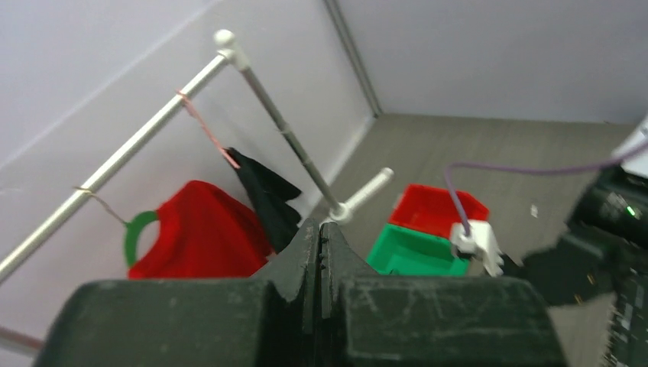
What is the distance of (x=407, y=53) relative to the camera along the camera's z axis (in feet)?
3.094

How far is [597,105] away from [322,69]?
2.287 ft

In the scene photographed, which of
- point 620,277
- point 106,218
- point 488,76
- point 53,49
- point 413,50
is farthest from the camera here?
point 413,50

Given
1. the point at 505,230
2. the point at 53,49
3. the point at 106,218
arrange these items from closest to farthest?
the point at 53,49 < the point at 106,218 < the point at 505,230

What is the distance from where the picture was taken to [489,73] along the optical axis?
0.854 meters

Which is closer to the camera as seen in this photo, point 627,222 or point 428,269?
point 627,222

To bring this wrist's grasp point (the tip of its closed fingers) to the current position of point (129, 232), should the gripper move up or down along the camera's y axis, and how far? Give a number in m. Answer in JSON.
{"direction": "down", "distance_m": 0.048}

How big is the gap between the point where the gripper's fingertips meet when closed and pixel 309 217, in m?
0.839

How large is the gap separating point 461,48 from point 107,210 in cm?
89.5

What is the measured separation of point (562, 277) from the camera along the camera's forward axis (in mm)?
307

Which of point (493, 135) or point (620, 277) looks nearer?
point (620, 277)

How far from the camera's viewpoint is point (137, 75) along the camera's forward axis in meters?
0.641

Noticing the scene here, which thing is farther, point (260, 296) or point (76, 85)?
point (76, 85)

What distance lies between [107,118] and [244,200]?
347 mm

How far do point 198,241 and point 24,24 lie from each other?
44.0 centimetres

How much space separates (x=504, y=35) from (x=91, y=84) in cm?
87.7

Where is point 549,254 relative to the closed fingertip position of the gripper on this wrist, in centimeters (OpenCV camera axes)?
(22.1, 4.9, 16.6)

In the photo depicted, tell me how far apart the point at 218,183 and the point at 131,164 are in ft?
0.645

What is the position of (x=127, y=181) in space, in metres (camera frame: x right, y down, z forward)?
(-0.386, -0.008, 0.644)

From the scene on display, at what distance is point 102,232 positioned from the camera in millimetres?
630

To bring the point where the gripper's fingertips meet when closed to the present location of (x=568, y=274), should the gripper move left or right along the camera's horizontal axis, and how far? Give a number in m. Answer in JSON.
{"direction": "right", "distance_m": 0.230}

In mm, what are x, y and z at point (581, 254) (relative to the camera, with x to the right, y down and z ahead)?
(232, 62, 293)

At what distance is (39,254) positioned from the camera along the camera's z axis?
564 mm

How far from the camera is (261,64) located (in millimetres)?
825

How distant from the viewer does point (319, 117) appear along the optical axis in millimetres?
996

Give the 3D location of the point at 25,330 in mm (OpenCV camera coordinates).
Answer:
(-514, 250, 565)

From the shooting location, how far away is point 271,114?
0.619 metres
